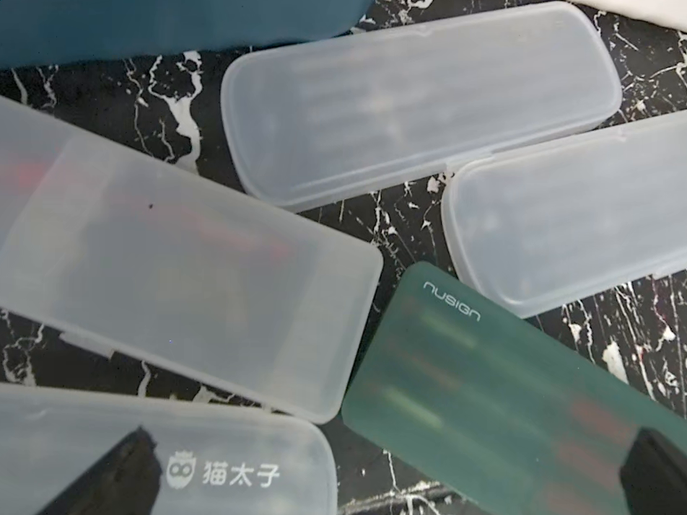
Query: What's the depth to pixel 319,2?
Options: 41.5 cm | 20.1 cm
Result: 20.1 cm
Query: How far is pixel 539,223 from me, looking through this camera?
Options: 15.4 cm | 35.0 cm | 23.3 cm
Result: 23.3 cm
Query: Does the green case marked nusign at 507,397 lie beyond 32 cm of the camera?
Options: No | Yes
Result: No
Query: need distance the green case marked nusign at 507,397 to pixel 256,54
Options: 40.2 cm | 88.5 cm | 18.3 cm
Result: 18.3 cm
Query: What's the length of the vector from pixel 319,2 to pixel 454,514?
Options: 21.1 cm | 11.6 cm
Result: 21.1 cm
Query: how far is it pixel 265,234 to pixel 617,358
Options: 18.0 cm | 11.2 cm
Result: 18.0 cm
